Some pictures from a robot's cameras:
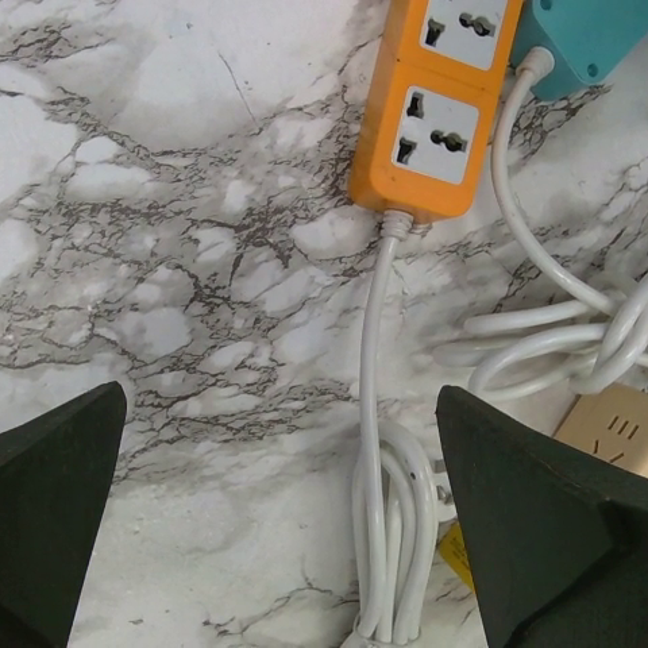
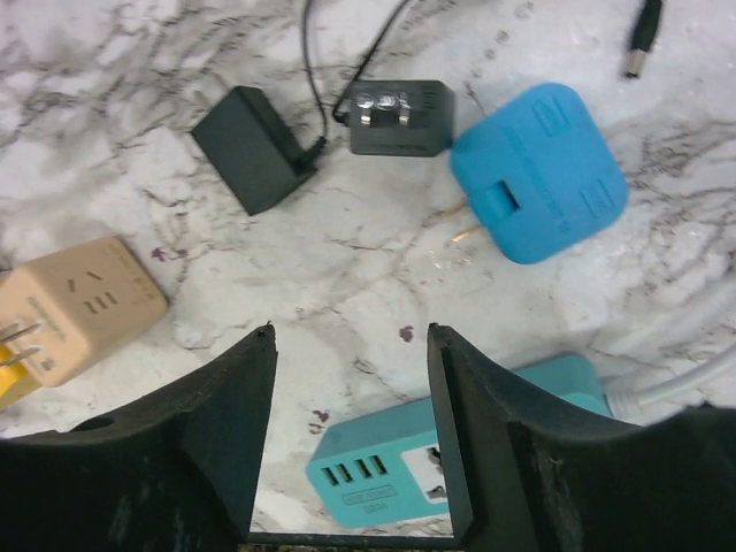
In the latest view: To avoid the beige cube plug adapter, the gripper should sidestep right.
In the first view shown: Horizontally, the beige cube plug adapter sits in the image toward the right.
